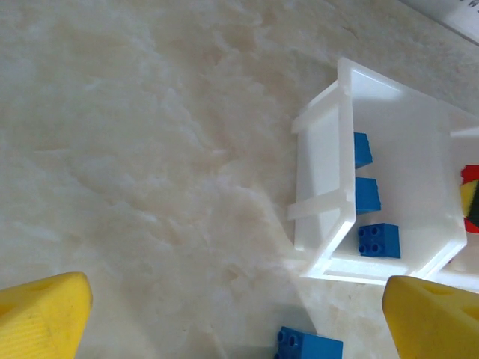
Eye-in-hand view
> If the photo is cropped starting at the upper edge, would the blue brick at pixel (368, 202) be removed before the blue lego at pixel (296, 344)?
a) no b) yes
b)
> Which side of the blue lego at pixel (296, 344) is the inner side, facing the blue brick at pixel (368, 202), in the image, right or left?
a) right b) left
a)
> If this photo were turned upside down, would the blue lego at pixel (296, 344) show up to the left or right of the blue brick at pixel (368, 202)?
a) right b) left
a)
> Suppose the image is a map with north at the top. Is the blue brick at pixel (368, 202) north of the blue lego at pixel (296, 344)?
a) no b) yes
b)
